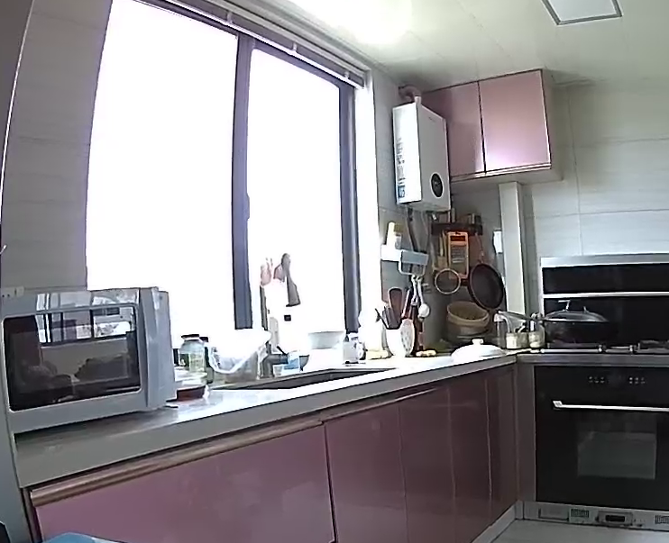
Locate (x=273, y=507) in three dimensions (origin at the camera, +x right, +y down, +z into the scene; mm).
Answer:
(-141, 488, 1091)

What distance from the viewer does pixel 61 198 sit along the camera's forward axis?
4.568 feet

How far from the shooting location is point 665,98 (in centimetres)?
255.4

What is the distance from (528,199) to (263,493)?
2.440 m

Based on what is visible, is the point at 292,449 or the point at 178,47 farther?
the point at 178,47

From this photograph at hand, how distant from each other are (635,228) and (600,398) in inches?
40.34

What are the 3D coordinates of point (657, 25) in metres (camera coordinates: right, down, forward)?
(1.364, -1.253, 2.078)

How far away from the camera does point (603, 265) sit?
2.608m

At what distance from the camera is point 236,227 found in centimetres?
211.0

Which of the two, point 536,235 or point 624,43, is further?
point 536,235

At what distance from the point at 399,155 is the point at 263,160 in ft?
2.662

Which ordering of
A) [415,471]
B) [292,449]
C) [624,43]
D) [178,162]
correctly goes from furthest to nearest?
[624,43]
[178,162]
[415,471]
[292,449]

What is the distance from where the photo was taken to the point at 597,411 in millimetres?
2157

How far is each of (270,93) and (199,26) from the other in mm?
476

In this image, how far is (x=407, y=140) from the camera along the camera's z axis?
279.7 cm

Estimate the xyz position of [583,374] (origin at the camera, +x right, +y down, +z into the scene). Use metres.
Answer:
(1.083, 0.420, 2.211)

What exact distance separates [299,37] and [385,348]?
1506 millimetres

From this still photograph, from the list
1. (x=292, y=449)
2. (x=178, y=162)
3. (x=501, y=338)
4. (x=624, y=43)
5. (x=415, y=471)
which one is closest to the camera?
(x=292, y=449)

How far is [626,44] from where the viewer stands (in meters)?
2.324

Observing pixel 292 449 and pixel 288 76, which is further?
pixel 288 76

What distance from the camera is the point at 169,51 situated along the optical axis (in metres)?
1.904

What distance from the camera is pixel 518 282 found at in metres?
2.918

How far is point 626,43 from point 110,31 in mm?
2228
